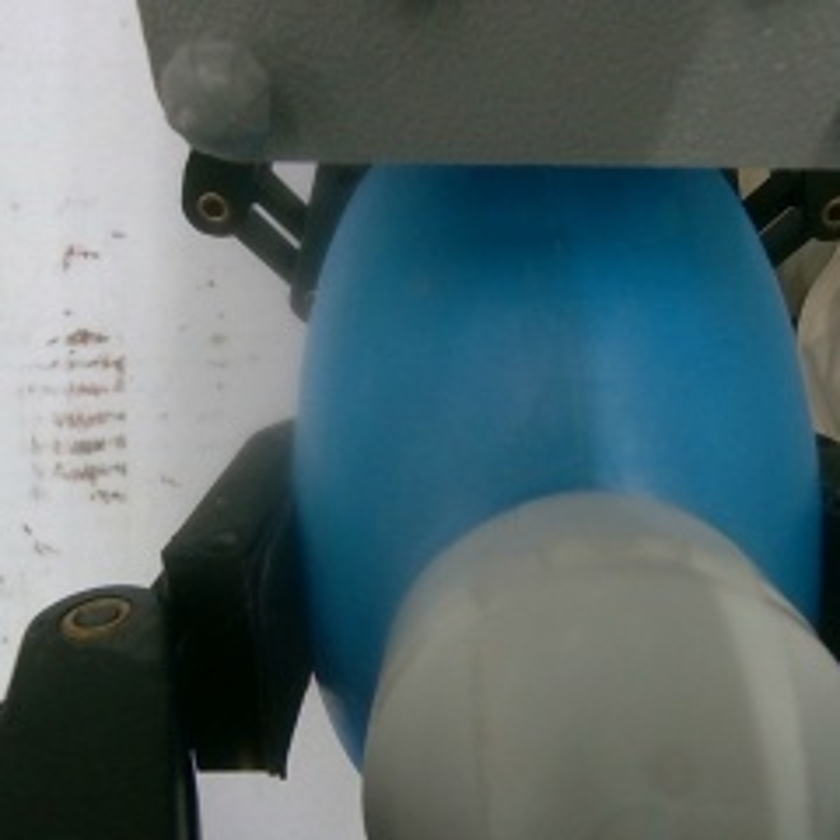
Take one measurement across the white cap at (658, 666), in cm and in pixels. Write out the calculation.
Actual size: about 3.3 cm
Opposite edges: (386, 666), (838, 666)
Size in pixels = 838 - 386 = 452 px
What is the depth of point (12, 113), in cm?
30.6
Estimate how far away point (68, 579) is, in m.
0.33
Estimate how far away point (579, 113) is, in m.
0.06
